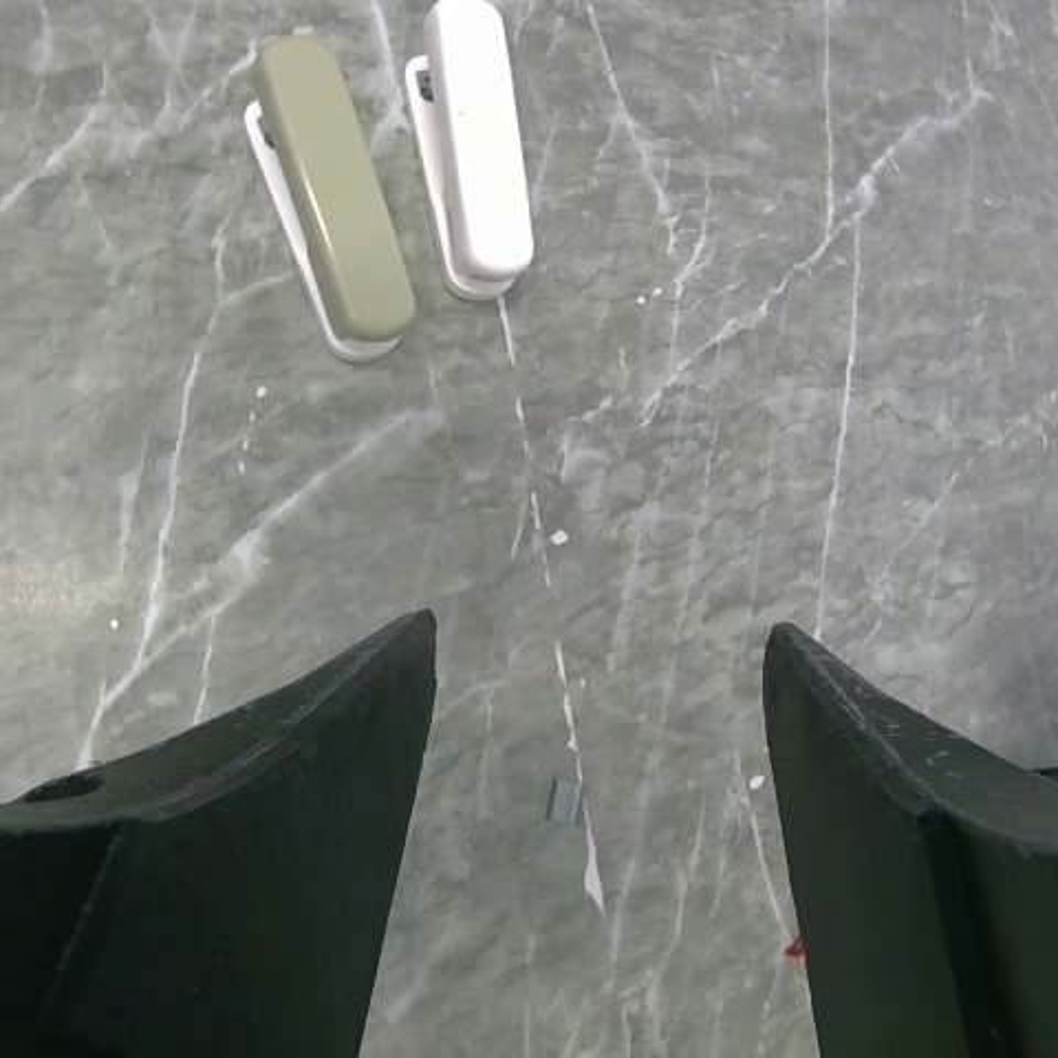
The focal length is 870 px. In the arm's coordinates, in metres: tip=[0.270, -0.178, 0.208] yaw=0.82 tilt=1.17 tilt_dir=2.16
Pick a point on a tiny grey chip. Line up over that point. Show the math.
Tiny grey chip: at (563, 799)
Where the gripper would land: (360, 686)
Error right in the picture ~ 0.083 m
Error up in the picture ~ -0.042 m
Picture right, in the arm's axes = (cos(yaw), sin(yaw)) = (cos(0.82), sin(0.82)) = (0.682, 0.731)
Picture up, in the arm's axes = (-sin(yaw), cos(yaw)) = (-0.731, 0.682)
Move = error right * picture right + error up * picture up = 0.083 * (0.682, 0.731) + (-0.042) * (-0.731, 0.682) = (0.087, 0.032) m
Goal = tip + move = (0.270, -0.178) + (0.087, 0.032) = (0.357, -0.146) m
Length of the move = sqrt(0.087**2 + 0.032**2) = 0.093 m
Lined up to begin with (within 0.02 m)? 0.093 >= 0.02, so no
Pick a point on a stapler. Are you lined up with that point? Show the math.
Stapler: at (305, 126)
Where the gripper would land: (360, 686)
Error right in the picture ~ -0.046 m
Error up in the picture ~ 0.184 m
Picture right, in the arm's axes = (cos(yaw), sin(yaw)) = (cos(0.82), sin(0.82)) = (0.682, 0.731)
Picture up, in the arm's axes = (-sin(yaw), cos(yaw)) = (-0.731, 0.682)
Move = error right * picture right + error up * picture up = -0.046 * (0.682, 0.731) + 0.184 * (-0.731, 0.682) = (-0.166, 0.092) m
Goal = tip + move = (0.270, -0.178) + (-0.166, 0.092) = (0.104, -0.086) m
Length of the move = sqrt((-0.166)**2 + 0.092**2) = 0.190 m
Lined up (within 0.02 m)? 0.190 >= 0.02, so no
